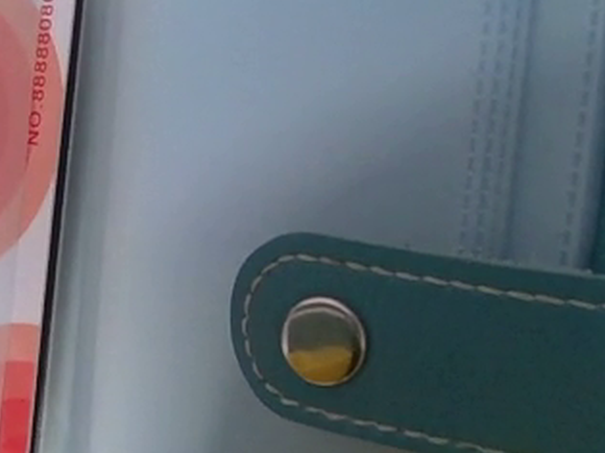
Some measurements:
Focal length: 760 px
How far away from the viewer does the spot at column 137, row 8 sit in m?

Looking through the camera, the spot at column 137, row 8 is about 0.106 m away.

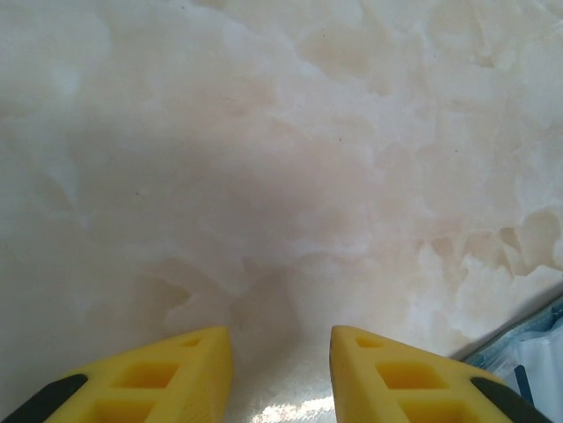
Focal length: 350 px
How far away from the viewer does the spot at column 508, row 210 sit in m?

Looking through the camera, the spot at column 508, row 210 is about 0.139 m away.

